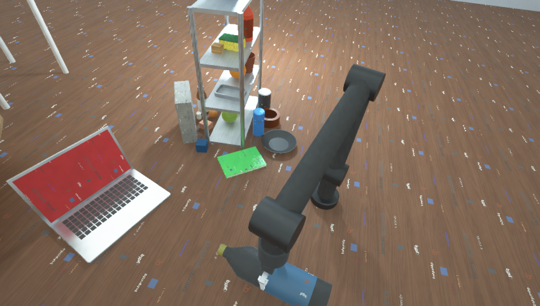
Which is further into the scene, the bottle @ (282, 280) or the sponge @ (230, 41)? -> The sponge
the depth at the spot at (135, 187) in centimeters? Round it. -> 105 centimetres
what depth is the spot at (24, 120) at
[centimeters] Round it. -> 131 centimetres
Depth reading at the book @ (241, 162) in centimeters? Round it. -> 118 centimetres
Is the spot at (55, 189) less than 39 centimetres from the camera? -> No
